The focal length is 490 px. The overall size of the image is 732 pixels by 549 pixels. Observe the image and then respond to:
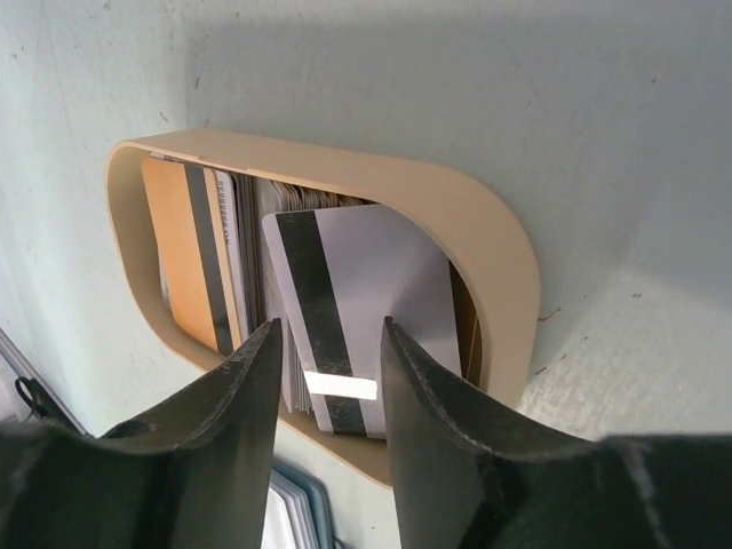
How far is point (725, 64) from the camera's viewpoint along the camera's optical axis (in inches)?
4.22

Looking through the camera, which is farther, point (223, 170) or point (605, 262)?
point (223, 170)

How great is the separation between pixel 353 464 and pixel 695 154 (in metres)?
0.134

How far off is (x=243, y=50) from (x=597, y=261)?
150 millimetres

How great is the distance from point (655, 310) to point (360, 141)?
103mm

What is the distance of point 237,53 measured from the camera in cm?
19.4

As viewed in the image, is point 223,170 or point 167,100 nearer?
point 223,170

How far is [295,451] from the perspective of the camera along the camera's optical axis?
0.918ft

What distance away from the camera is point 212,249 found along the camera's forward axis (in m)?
0.190

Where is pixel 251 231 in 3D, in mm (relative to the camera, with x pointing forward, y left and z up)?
(177, 42, 16)

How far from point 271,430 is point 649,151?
11.3cm

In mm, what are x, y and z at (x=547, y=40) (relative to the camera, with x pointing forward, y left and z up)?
(126, -45, 59)

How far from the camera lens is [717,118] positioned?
111 millimetres

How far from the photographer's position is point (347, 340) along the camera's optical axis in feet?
0.507

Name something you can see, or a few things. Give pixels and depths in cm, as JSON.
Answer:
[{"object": "whitish striped card", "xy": [384, 286], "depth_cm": 14.2}, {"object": "tray", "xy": [487, 240], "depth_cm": 12.5}]

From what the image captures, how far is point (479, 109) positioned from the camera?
0.143m

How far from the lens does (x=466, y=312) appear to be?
146 millimetres
